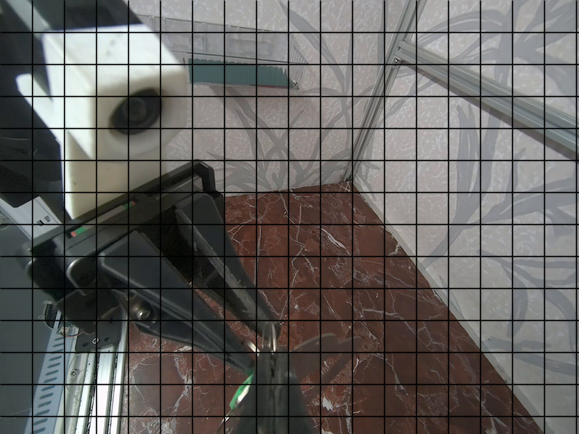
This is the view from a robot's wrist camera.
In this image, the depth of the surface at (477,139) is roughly 0.557 meters.
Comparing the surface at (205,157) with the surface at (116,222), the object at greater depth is the surface at (205,157).
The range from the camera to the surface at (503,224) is 0.536 meters.
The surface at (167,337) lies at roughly 0.129 meters from the camera.
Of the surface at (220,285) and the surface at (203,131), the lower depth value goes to the surface at (220,285).
